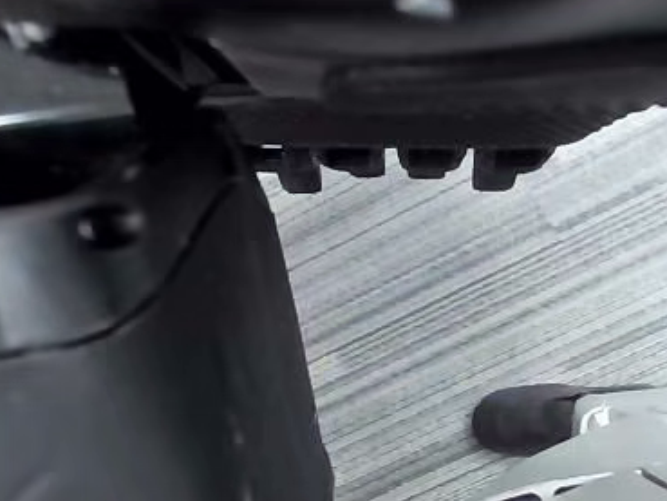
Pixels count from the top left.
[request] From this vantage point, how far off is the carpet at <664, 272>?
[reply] Around 52.7 cm.
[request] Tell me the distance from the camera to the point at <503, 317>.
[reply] Around 56.3 cm.
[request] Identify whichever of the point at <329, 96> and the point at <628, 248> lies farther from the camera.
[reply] The point at <628, 248>.
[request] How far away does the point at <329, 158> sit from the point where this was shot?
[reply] Around 9.4 cm.
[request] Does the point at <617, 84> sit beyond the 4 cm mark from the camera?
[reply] Yes.
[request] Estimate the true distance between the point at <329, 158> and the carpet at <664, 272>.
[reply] Around 54.4 cm.
